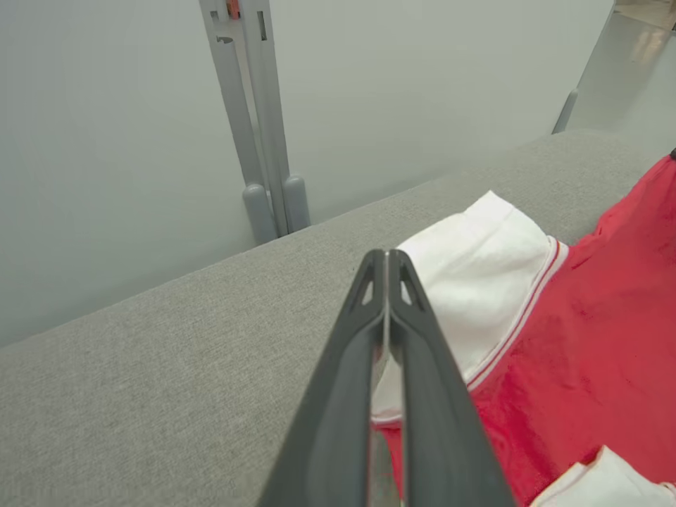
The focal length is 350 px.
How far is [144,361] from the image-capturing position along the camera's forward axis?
0.266 meters

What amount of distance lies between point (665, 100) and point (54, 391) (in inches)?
108.52

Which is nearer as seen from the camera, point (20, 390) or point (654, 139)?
point (20, 390)

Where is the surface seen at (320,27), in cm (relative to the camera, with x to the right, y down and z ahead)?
(-2.5, -32.8, 48.9)

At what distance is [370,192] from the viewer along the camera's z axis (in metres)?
0.773

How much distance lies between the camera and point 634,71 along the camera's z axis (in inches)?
79.58

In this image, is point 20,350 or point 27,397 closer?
point 27,397

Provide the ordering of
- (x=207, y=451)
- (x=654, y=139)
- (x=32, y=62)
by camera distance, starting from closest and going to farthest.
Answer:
(x=207, y=451) < (x=32, y=62) < (x=654, y=139)

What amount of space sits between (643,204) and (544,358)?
0.198 m

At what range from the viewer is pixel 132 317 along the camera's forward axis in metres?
0.301

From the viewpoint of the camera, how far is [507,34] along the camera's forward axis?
2.227 ft

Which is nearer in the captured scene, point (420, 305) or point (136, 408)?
point (420, 305)

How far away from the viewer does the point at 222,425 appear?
0.228 metres

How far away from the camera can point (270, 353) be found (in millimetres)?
261

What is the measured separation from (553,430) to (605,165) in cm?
41.9

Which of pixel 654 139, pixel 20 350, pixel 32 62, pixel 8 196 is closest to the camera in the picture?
pixel 20 350

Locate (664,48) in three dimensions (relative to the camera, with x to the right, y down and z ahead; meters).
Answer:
(2.640, -1.673, 2.365)

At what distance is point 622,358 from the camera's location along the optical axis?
24.5cm

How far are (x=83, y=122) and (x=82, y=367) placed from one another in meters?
0.321

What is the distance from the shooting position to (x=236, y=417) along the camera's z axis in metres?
0.231

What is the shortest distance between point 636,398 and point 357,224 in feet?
0.930

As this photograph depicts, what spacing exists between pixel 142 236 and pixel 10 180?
176 mm

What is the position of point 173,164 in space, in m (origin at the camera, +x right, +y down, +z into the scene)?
(-0.239, -0.132, 0.527)
